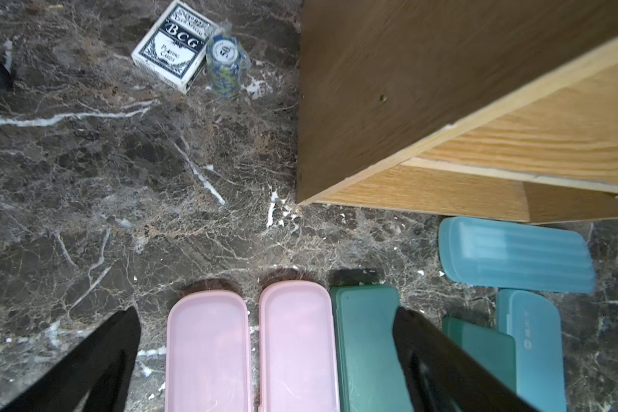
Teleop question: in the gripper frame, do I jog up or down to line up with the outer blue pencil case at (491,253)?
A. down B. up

A

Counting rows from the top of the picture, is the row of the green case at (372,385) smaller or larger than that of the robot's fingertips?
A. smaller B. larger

B

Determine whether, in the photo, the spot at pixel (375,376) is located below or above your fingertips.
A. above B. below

B

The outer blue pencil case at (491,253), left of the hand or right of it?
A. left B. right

B

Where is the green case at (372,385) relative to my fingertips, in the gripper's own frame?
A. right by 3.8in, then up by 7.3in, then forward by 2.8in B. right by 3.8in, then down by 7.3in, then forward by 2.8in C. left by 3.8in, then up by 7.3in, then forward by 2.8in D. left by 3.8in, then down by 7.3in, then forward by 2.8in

B

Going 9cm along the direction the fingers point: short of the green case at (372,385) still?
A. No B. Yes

A

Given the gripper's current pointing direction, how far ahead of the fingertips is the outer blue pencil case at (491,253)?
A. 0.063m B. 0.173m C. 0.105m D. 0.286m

B

